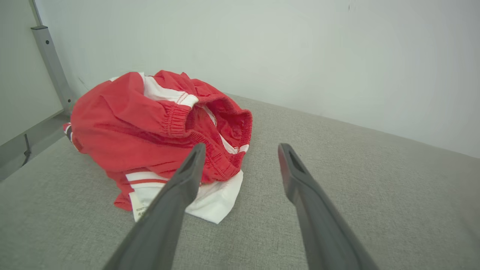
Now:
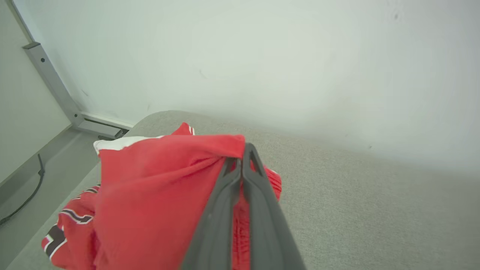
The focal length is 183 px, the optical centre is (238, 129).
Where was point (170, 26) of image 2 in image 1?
[170, 17]
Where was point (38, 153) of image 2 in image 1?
[25, 133]
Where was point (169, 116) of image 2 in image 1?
hidden
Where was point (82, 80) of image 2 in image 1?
[80, 68]
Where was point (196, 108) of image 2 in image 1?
hidden
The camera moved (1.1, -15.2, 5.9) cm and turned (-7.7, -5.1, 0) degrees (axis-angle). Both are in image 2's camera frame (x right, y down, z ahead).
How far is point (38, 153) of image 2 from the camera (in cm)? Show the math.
In image 1: (25, 133)
Lens distortion: too large to triangulate
Depth ≈ 58.7 cm
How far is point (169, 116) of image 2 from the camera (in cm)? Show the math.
In image 1: hidden, so can't triangulate
Depth ≈ 40.7 cm
